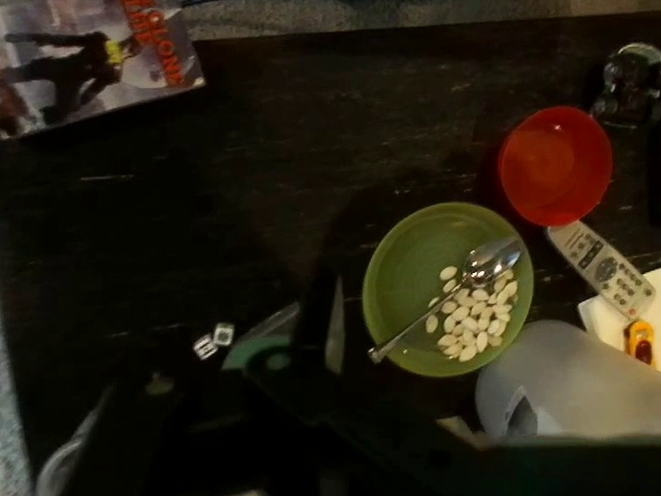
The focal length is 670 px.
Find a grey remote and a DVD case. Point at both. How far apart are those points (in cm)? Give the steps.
Grey remote: at (602, 268), depth ≈ 71.7 cm
DVD case: at (85, 56), depth ≈ 60.0 cm
Offset across the image ≈ 53.9 cm
Depth offset = 71.7 − 60.0 = 11.7 cm
Straight-line distance = √(offset across the image² + depth offset²) = √(53.9² + 11.7²) = 55.2 cm
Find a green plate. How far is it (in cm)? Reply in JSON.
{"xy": [401, 275], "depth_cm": 68.1}
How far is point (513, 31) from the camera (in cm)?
68.0
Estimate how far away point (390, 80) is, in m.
0.664
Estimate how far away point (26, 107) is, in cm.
59.7
